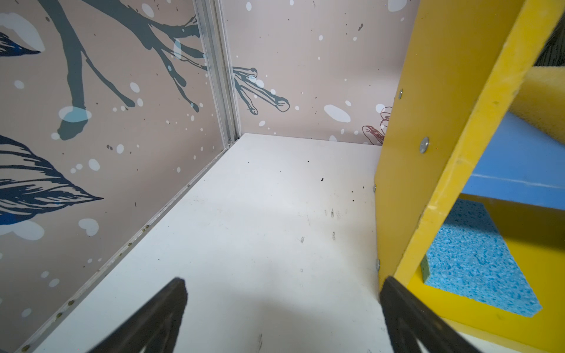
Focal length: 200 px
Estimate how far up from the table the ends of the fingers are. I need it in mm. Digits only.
109
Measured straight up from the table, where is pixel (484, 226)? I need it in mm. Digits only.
27
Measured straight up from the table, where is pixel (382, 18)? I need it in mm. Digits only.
209
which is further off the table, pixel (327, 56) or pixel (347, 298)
pixel (327, 56)
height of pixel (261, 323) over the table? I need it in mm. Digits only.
0
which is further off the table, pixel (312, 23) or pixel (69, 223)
pixel (312, 23)
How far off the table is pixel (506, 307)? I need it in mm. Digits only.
17
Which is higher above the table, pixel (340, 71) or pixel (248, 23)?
pixel (248, 23)
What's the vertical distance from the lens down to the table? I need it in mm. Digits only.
205
